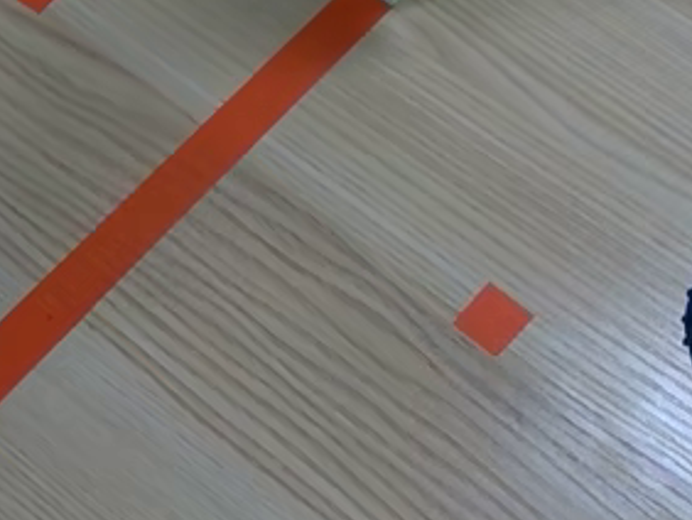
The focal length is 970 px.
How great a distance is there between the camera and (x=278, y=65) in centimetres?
36.8

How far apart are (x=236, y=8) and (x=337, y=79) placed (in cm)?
5.1

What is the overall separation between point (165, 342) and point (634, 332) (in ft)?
0.520

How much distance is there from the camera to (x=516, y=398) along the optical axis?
1.033ft

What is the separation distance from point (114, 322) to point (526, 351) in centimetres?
13.8

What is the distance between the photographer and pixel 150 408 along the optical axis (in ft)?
1.036

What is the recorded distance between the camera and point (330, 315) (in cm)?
32.8

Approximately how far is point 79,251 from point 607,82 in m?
0.204

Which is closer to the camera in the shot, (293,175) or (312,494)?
(312,494)

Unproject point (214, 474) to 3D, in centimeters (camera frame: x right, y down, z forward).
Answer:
(-4.1, 6.8, 30.7)

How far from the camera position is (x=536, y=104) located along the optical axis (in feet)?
1.181

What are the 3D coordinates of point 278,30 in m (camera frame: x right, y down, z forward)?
(-0.026, -0.088, 0.374)

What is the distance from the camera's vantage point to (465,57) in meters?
0.369

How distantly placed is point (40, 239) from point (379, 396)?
129 millimetres

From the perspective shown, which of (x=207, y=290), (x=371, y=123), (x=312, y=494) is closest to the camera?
(x=312, y=494)

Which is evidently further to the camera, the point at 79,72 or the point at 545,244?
the point at 79,72

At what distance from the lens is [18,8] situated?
1.245 ft

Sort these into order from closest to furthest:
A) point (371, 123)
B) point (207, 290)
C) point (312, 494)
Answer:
1. point (312, 494)
2. point (207, 290)
3. point (371, 123)

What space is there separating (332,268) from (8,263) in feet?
0.361

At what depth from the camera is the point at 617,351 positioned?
0.320 meters

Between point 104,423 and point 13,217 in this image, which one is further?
point 13,217

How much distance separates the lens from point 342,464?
1.009 ft

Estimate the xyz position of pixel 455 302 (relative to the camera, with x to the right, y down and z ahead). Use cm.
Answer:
(3.8, 1.5, 32.9)
